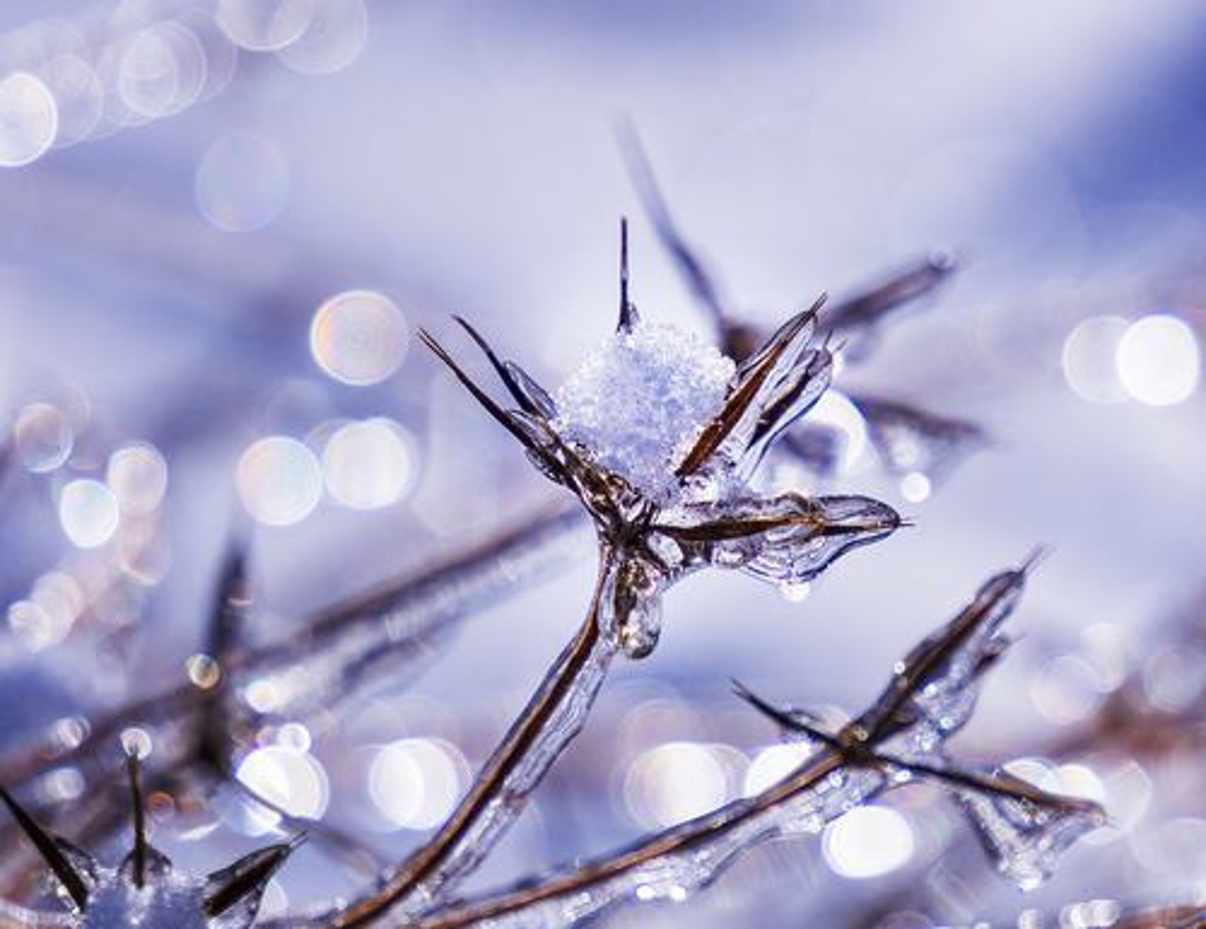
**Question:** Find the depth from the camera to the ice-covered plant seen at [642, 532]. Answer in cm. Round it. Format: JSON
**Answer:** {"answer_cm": 9}

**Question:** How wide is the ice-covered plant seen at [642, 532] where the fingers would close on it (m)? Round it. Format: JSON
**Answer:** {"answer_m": 0.02}

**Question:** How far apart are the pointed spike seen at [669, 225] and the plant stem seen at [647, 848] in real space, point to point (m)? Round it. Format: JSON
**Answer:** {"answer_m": 0.04}

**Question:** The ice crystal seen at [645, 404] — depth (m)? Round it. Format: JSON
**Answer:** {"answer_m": 0.10}

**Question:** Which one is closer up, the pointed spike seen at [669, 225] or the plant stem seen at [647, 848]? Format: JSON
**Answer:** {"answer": "plant stem"}

